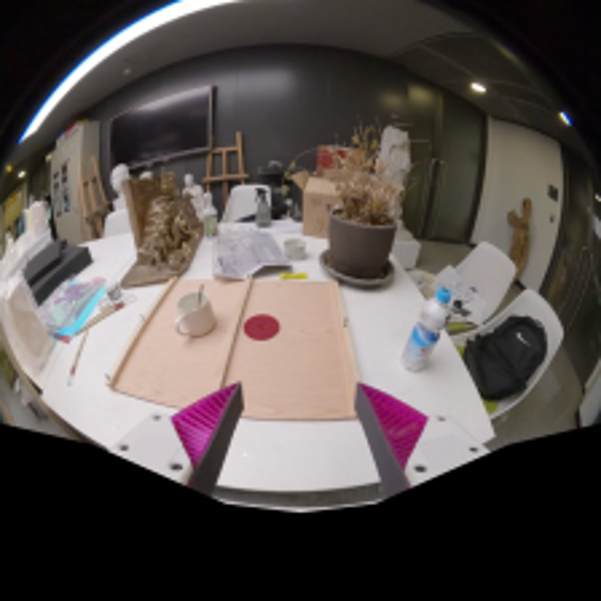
how far away is the white round table at x=296, y=457 from the camera in this shot
[A] 169.2 centimeters
[B] 32.4 centimeters
[C] 97.5 centimeters
[D] 56.2 centimeters
Answer: B
How far does point x=299, y=194 lie from the point of view of this shot?
[A] 229.3 centimeters
[B] 335.9 centimeters
Answer: A
Is the distance from the camera to the small beige cup at x=194, y=312 smaller than the distance from the camera to point x=376, y=331?
[A] Yes
[B] No
Answer: A
Checking: how far is point x=371, y=124 from my camera right now?
[A] 211.5 centimeters
[B] 323.0 centimeters
Answer: A
I'm trying to figure out if point x=258, y=478 or point x=435, y=363 is closer to the camera. Which?
[A] point x=258, y=478
[B] point x=435, y=363
Answer: A
What's the distance from my viewpoint to point x=138, y=411?
[A] 16.8 centimeters
[B] 8.1 centimeters
[C] 34.6 centimeters
[D] 3.9 centimeters
Answer: C
How far away does point x=167, y=374 sit from the point where this was shot?
[A] 43.6 centimeters
[B] 23.3 centimeters
Answer: A
